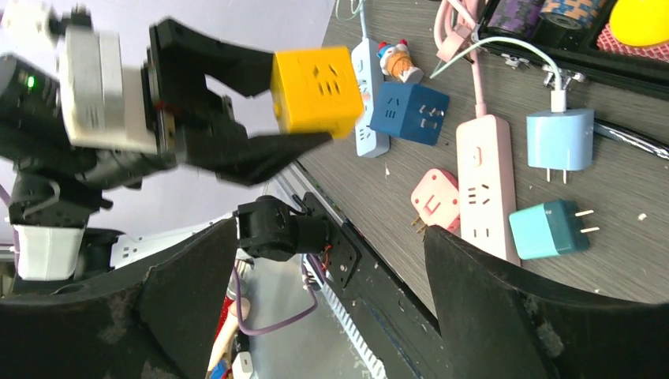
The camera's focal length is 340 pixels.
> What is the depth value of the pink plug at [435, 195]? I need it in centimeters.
About 37.4 cm.
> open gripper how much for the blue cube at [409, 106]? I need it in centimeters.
About 8.1 cm.
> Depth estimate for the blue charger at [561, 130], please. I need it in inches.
I'd estimate 10.0 in.
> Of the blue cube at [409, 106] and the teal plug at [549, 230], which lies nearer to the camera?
The closer one is the teal plug.
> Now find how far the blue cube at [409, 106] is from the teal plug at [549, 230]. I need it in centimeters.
Roughly 18.1 cm in a straight line.
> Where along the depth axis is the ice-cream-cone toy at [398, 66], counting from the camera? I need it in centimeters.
Somewhere near 42.9 cm.
